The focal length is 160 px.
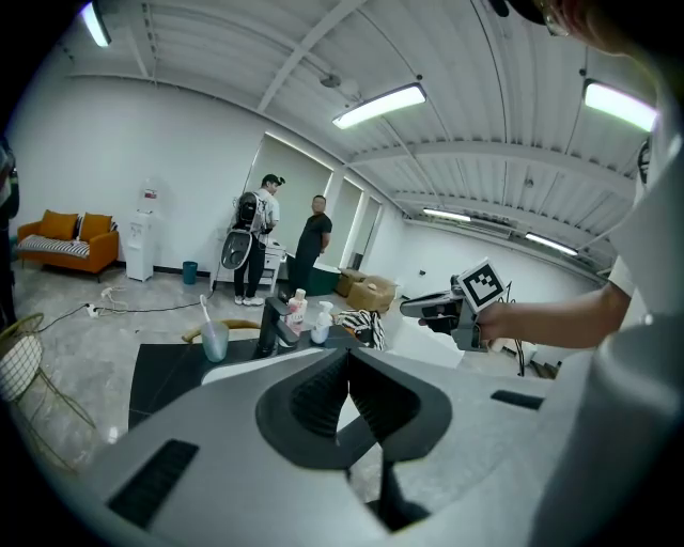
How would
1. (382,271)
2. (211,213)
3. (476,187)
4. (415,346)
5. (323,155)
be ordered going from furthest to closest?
1. (382,271)
2. (323,155)
3. (476,187)
4. (211,213)
5. (415,346)

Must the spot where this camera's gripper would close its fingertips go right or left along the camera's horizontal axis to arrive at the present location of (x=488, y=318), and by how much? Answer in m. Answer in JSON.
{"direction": "right", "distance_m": 0.240}

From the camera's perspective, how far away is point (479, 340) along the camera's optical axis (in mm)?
229

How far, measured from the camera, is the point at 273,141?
83.89 inches

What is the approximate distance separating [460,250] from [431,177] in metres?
2.35

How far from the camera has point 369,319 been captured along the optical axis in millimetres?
1561

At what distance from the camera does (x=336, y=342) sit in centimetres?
65.6

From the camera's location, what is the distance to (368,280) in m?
3.21

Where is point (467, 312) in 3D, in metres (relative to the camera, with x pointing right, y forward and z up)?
(0.202, 0.224, -0.067)

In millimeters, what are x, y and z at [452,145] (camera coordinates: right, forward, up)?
(1360, 1495, 1592)

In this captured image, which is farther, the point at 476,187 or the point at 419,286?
the point at 419,286

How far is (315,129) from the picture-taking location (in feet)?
7.17

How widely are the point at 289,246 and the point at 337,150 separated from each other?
2052 mm

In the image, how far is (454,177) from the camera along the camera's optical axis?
2268 millimetres

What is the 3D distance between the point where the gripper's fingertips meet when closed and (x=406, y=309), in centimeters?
21.6

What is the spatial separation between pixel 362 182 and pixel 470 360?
431.8 centimetres

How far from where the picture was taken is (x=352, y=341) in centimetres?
69.2

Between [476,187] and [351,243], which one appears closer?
[476,187]

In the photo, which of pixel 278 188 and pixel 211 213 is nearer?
pixel 211 213

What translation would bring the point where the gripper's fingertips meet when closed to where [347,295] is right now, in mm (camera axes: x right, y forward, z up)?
(63, 3207, -434)

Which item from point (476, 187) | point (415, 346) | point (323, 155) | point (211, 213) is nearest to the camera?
point (415, 346)

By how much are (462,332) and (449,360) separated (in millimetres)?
1475

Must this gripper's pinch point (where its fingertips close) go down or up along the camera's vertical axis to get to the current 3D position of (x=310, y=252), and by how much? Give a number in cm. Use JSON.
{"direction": "up", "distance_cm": 31.1}

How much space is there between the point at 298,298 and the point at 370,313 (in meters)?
1.25

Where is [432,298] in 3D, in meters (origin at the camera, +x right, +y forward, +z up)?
(0.169, 0.287, -0.052)

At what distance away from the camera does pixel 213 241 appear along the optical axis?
2.06 meters

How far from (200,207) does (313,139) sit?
2.08 m
